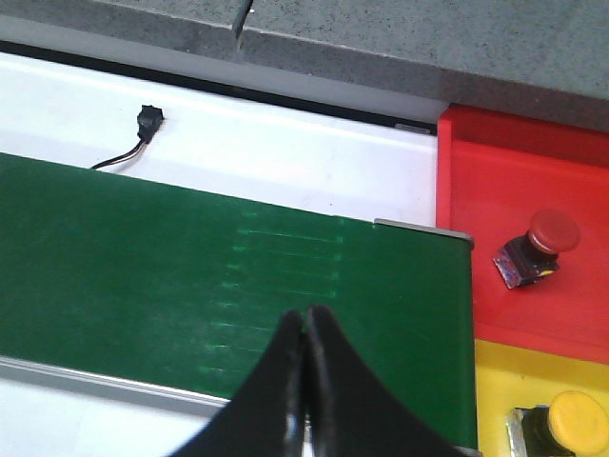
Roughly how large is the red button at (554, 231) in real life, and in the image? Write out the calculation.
Actual size ~ 3.8 cm
Opposite edges: (547, 254), (562, 211)
Size in the image = sqrt((562 - 547)**2 + (254 - 211)**2) = 46 px
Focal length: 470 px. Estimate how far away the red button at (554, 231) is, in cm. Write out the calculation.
Distance = focal length * actual size / size in the image = 470 * 3.8 / 46 = 38.8 cm
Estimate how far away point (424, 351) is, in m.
0.314
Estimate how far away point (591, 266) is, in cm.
44.2
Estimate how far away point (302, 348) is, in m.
0.091
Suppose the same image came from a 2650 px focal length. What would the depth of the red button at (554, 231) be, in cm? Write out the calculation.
Distance = focal length * actual size / size in the image = 2650 * 3.8 / 46 = 218.9 cm
